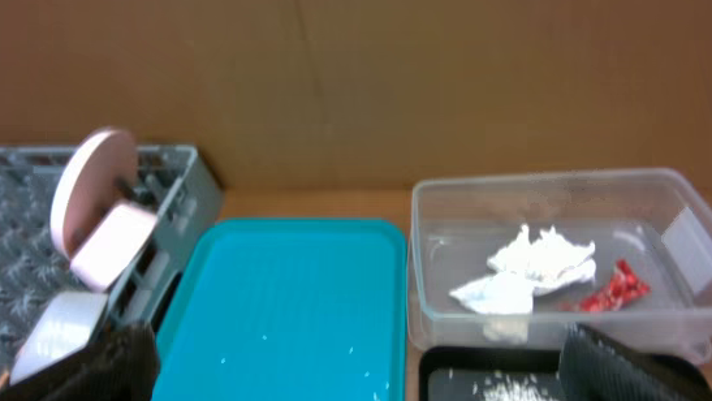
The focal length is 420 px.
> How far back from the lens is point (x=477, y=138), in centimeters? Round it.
58 centimeters
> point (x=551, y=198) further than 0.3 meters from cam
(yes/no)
Yes
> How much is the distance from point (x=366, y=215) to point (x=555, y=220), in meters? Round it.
0.26 meters
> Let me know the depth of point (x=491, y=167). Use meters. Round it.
0.61 meters
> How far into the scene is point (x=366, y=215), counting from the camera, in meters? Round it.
0.64 meters
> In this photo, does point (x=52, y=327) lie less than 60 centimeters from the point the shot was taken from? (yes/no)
Yes
